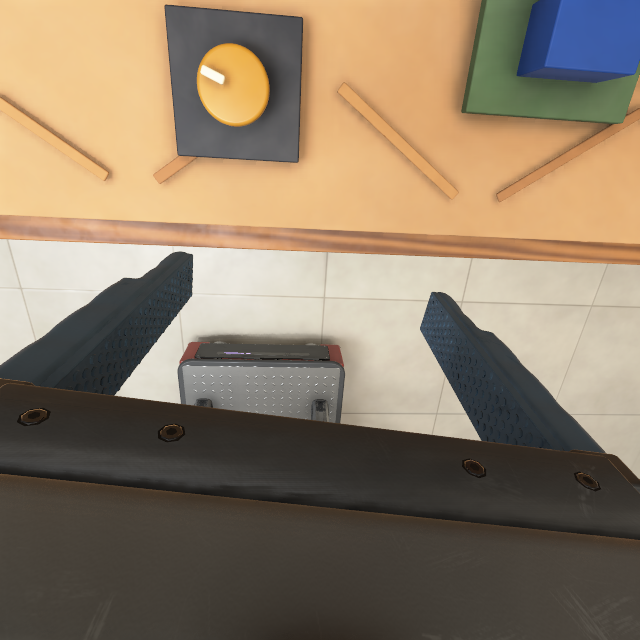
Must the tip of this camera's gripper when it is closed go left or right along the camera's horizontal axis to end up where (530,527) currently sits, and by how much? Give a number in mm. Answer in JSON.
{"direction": "right", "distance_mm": 41}

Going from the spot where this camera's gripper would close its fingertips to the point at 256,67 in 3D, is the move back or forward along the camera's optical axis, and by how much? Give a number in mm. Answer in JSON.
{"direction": "forward", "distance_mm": 146}

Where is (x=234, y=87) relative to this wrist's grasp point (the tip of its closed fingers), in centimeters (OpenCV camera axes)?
(-7.7, -20.6, 15.1)

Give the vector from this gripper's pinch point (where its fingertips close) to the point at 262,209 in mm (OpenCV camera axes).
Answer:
(-64, -117, 243)

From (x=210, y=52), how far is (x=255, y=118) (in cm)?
6.5

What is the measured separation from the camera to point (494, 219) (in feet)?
1.55

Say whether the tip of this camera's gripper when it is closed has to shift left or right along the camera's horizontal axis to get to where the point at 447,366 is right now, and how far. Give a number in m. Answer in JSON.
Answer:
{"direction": "right", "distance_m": 0.063}

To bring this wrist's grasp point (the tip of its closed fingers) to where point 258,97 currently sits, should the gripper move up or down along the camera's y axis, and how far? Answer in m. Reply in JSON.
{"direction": "up", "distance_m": 0.199}

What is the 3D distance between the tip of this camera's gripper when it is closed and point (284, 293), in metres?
1.11

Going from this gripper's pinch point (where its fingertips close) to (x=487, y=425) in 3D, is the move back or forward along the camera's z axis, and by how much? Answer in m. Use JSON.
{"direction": "back", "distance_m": 0.073}

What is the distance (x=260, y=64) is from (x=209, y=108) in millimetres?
63

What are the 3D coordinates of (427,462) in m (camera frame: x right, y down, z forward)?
(0.021, 0.028, 0.074)

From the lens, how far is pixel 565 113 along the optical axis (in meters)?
0.41

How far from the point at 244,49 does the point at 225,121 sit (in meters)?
0.06

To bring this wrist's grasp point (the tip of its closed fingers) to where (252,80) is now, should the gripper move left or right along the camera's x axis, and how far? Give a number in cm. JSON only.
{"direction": "left", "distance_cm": 5.9}

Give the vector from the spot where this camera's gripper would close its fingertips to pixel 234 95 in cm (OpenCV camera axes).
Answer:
(-7.7, -20.0, 15.4)

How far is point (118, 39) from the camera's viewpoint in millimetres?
375

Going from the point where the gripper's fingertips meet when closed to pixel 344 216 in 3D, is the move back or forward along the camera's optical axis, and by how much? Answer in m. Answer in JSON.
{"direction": "forward", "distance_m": 0.252}

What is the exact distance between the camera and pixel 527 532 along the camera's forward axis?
0.207ft

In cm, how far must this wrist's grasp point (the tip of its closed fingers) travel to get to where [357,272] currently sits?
110.6
